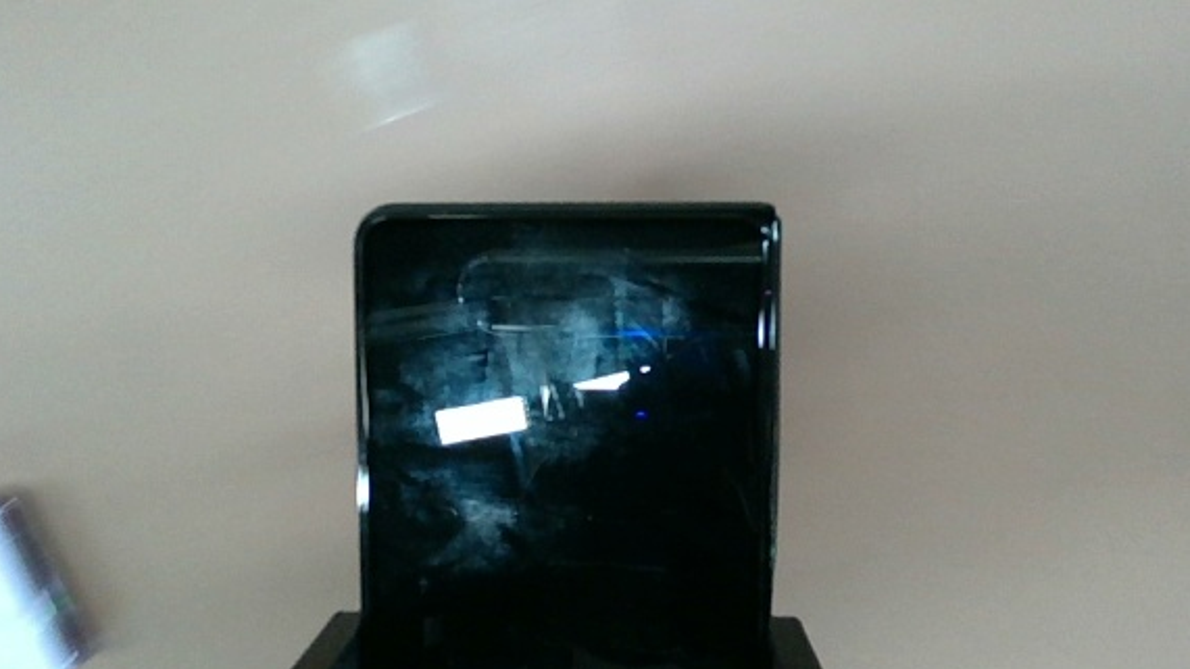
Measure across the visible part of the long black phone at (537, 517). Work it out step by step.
Real size ~ 7.0 cm
Opposite edges: (359, 517), (774, 517)
Size in the image = 774 - 359 = 415 px
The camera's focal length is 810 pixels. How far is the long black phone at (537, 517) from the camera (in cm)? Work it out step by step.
Depth = focal length * real size / size in the image = 810 * 7.0 / 415 = 13.7 cm
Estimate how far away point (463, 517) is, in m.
0.135
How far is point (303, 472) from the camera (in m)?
0.335
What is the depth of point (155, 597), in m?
0.355
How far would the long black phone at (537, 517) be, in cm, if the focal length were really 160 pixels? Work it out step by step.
Depth = focal length * real size / size in the image = 160 * 7.0 / 415 = 2.7 cm
